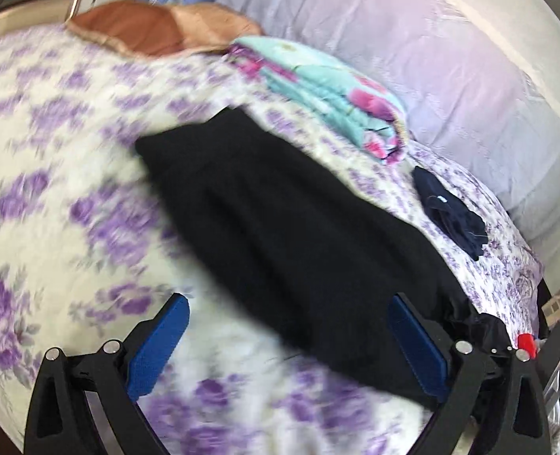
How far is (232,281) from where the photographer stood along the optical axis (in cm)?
12.6

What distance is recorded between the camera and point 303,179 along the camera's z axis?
0.606 feet

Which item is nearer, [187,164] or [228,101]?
[187,164]

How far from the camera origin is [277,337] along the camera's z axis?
4.82 inches

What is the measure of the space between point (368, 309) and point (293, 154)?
131 millimetres

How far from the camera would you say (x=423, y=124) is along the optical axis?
0.703 m

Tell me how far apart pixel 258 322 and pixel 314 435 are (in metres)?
0.070

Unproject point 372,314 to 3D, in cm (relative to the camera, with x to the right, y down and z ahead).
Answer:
(5.9, 5.6, 14.2)

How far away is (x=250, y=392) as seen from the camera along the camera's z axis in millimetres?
95

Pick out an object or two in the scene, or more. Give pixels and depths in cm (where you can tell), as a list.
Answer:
- brown pillow (153,31)
- pale curtain (450,87): 58.3 cm
- black pants (291,245): 14.6 cm
- purple-flowered bed sheet (54,166)

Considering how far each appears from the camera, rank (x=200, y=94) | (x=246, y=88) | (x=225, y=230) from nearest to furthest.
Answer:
(x=225, y=230), (x=200, y=94), (x=246, y=88)

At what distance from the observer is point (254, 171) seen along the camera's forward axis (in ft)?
0.556

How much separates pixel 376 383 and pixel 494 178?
0.948 m

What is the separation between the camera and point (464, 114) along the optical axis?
0.608m

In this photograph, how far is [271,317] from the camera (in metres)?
0.124

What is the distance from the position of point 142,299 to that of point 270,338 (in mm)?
69

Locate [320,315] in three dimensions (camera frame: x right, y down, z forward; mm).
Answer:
(22, 49, 129)

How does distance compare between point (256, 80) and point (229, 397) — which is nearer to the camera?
point (229, 397)
